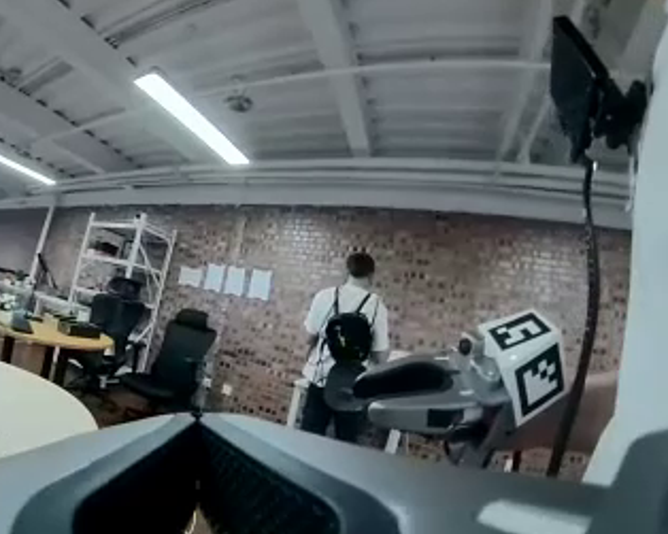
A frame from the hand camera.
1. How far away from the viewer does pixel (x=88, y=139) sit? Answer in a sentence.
I'd estimate 2.34 meters.
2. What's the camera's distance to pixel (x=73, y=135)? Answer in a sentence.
Its depth is about 2.19 meters.
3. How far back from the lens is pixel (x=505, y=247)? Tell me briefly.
Depth: 2.25 meters.
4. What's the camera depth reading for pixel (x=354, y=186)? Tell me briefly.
2.44 meters from the camera.
